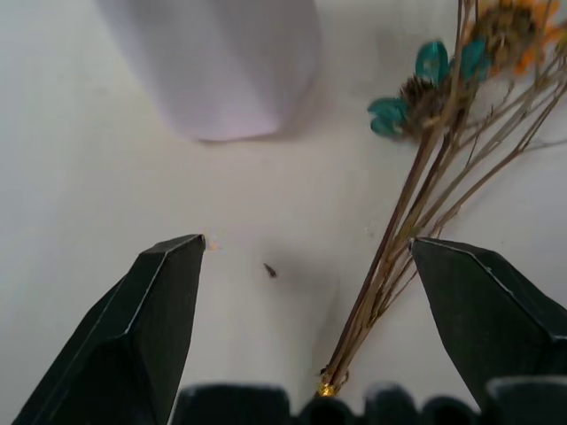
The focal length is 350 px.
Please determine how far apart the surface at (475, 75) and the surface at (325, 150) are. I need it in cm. 7.4
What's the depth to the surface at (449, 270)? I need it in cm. 8.4
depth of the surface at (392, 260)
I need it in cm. 14.4
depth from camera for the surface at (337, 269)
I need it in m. 0.144
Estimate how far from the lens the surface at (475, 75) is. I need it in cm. 15.5
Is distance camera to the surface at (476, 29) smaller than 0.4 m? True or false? True.
